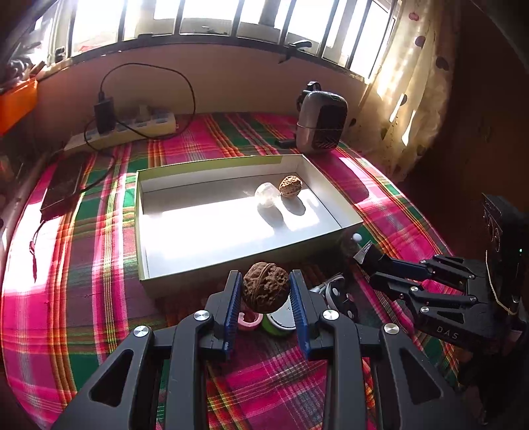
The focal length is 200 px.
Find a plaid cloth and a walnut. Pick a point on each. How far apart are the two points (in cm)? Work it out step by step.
Plaid cloth: at (272, 384), depth ≈ 12.6 cm
Walnut: at (265, 285), depth ≈ 10.7 cm
Offset across the image ≈ 9.5 cm
Depth offset = 12.6 - 10.7 = 1.9 cm
Straight-line distance = sqrt(offset across the image^2 + depth offset^2) = sqrt(9.5^2 + 1.9^2) = 9.7 cm
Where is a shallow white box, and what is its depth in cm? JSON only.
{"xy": [202, 226], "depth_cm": 21.8}
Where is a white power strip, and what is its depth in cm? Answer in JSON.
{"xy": [160, 124], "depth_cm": 33.1}
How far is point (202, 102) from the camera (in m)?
0.441
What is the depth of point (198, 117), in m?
0.438
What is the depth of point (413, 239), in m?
0.287
